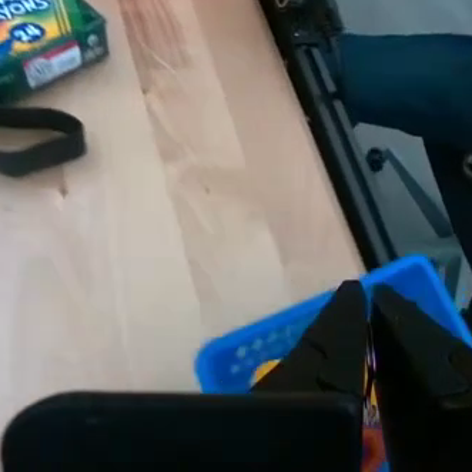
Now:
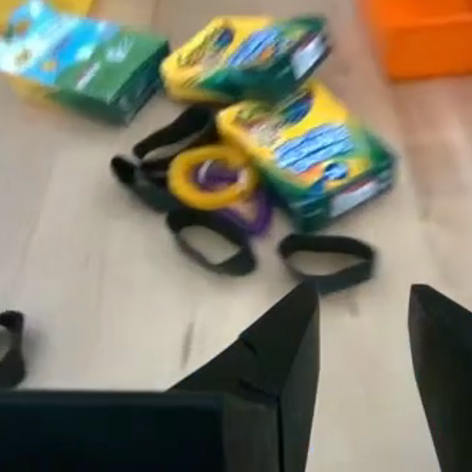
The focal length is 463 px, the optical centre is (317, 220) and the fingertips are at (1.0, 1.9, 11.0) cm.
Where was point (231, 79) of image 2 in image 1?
out of view
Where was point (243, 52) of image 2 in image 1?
out of view
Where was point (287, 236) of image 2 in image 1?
out of view
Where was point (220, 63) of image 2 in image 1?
out of view
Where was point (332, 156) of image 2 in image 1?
[21, 14]
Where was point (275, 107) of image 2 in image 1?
out of view
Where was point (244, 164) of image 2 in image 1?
out of view
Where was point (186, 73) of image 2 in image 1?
out of view
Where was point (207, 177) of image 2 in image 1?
out of view
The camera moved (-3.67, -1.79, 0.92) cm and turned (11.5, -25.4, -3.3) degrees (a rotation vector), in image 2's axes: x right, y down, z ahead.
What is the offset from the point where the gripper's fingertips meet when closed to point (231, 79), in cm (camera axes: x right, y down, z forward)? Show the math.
In image 1: out of view, so can't triangulate
Estimated depth ≈ 29.5 cm
Right of the camera = (x - centre x) × depth / focal length = (231 - 317) × 29.5 / 463 = -5.5 cm
Down from the camera = (y - centre y) × depth / focal length = (79 - 220) × 29.5 / 463 = -9.0 cm
Offset = (right, down, depth) - fingertips = (-5.5, -9.0, 29.5) - (1.0, 1.9, 11.0) = (-6.5, -10.9, 18.5) cm
Between the fingers? no
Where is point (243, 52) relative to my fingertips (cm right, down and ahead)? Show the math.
In image 1: out of view, so can't triangulate
Estimated depth ≈ 30.9 cm
Right of the camera = (x - centre x) × depth / focal length = (243 - 317) × 30.9 / 463 = -4.9 cm
Down from the camera = (y - centre y) × depth / focal length = (52 - 220) × 30.9 / 463 = -11.2 cm
Offset = (right, down, depth) - fingertips = (-4.9, -11.2, 30.9) - (1.0, 1.9, 11.0) = (-5.9, -13.1, 19.9) cm
Between the fingers? no
